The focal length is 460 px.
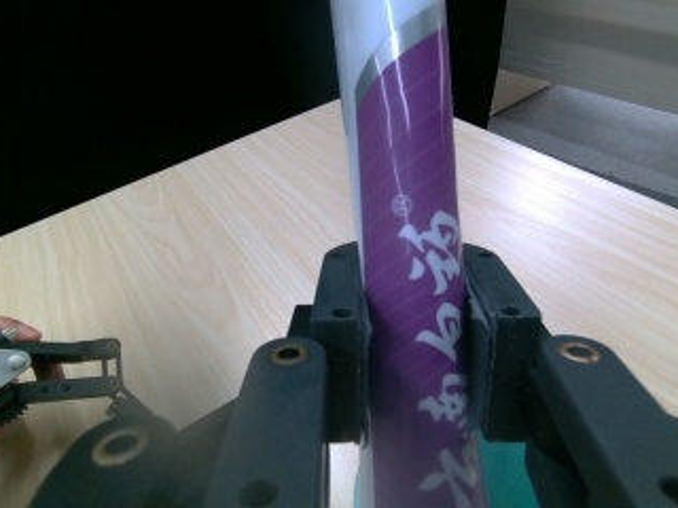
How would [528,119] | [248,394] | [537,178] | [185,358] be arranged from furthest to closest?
[528,119]
[537,178]
[185,358]
[248,394]

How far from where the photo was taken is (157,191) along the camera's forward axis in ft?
1.761

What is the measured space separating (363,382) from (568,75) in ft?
5.781

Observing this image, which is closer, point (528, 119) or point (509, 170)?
point (509, 170)

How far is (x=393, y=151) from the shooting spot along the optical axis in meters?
0.083

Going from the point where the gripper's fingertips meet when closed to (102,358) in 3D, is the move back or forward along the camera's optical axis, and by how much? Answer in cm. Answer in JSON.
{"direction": "forward", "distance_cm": 17.5}

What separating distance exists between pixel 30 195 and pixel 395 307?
89.8 cm

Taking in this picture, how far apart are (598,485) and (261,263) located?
37.2 cm

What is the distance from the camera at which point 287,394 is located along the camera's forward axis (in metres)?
0.062

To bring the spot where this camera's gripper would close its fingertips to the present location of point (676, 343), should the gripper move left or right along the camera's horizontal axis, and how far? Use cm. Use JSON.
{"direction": "right", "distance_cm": 20.1}

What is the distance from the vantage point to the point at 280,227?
0.446 m

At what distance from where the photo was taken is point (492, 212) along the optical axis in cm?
41.1

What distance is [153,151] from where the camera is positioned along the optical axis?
855 mm

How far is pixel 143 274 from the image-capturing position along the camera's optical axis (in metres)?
0.427

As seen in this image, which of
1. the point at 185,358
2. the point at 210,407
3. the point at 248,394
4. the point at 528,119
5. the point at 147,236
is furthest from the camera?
the point at 528,119

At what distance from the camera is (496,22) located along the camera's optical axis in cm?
128.5

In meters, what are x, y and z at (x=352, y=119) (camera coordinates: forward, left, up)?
(0.088, -0.003, 0.026)

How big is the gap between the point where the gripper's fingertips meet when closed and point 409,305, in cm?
2.9

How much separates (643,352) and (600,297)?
5.0cm

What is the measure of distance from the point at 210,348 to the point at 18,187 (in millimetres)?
645

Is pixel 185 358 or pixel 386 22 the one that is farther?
pixel 185 358

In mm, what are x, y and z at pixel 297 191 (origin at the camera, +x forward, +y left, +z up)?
(489, 43, 66)

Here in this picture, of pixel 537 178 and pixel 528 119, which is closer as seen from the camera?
pixel 537 178

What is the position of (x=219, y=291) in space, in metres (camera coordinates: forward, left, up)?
(0.391, 0.099, -0.031)

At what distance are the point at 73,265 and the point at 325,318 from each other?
45.5 centimetres

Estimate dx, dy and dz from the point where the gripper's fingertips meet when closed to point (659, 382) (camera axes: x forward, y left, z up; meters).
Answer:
(0.152, -0.177, -0.071)

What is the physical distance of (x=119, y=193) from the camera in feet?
1.796
